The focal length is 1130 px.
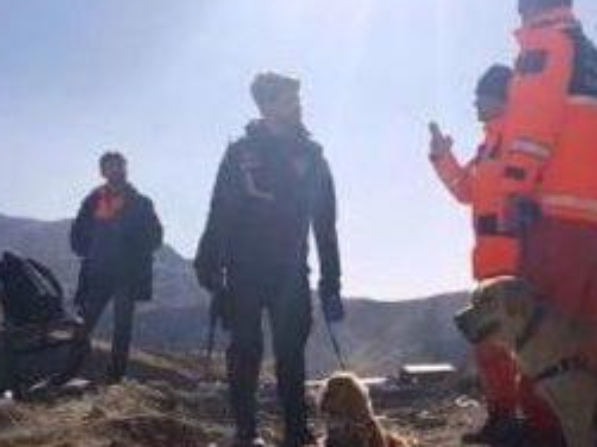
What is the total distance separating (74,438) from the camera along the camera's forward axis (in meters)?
9.48

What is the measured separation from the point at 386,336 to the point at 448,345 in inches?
364

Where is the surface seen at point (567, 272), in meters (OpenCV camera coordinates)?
(1.44, 0.26, 5.97)

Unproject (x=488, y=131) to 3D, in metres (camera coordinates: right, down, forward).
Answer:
(1.31, -0.63, 7.73)

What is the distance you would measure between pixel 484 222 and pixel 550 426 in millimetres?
1433

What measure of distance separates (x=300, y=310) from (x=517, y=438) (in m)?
1.86

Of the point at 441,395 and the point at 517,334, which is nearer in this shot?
the point at 517,334

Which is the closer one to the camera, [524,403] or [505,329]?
[505,329]

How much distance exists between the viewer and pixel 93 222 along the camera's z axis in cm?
1414

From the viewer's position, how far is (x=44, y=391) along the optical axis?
13835 millimetres

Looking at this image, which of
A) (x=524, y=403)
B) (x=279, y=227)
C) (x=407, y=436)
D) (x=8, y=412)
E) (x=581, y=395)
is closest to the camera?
(x=581, y=395)

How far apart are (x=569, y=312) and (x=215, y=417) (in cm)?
976

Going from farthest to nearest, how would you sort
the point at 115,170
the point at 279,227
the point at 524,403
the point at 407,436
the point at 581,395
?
the point at 115,170 > the point at 407,436 > the point at 279,227 > the point at 524,403 > the point at 581,395

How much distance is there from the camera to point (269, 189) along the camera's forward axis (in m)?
8.14

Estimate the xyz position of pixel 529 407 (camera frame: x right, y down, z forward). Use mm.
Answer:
(1396, 1122, 6743)

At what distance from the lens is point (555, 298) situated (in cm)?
594

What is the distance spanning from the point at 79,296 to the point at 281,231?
271 inches

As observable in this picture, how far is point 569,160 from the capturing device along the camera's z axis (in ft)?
19.7

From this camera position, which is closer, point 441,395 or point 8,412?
point 8,412

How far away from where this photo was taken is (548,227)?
6062 millimetres

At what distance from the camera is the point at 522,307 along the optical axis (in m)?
5.50

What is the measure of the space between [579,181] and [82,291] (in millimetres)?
9383

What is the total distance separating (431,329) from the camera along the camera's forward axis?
63.0 m
